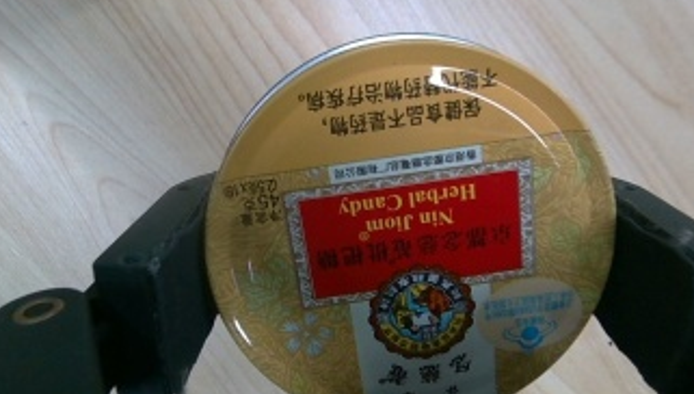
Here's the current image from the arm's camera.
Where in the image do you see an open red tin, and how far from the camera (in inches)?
not found
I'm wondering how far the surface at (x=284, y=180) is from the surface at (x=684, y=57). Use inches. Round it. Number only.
8
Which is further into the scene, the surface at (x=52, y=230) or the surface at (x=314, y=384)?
surface at (x=52, y=230)
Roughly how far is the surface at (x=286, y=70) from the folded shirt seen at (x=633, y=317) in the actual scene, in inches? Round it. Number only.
no folded shirt in this image
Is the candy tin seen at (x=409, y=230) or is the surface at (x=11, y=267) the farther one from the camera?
surface at (x=11, y=267)
